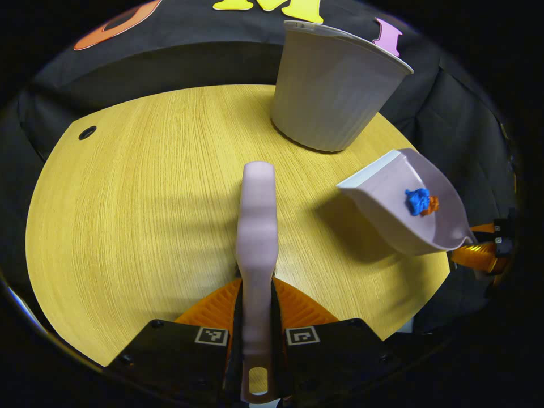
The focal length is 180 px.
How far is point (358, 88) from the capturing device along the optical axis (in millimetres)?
144

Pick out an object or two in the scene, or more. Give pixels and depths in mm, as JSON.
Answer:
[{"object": "broom", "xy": [256, 226], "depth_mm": 138}]

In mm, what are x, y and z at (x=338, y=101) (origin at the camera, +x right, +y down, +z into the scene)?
(83, -142, 176)

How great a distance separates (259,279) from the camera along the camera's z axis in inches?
4.68

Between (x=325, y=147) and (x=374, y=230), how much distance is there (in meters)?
0.163

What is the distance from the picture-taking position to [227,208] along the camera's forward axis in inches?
7.69

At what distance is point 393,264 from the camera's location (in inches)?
8.06

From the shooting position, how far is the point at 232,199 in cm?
20.2

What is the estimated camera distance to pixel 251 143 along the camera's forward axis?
0.257 metres

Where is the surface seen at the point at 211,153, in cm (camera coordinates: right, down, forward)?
(-8.4, -8.0, 23.0)

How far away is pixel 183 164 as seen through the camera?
0.210 metres

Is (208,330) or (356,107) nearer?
(208,330)

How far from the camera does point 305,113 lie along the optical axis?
8.65 inches

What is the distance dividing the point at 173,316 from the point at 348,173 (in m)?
0.319

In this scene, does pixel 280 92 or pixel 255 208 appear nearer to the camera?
pixel 255 208

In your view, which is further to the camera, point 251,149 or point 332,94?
point 251,149

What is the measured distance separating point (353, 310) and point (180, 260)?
205 millimetres

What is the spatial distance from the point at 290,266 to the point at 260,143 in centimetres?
20.2
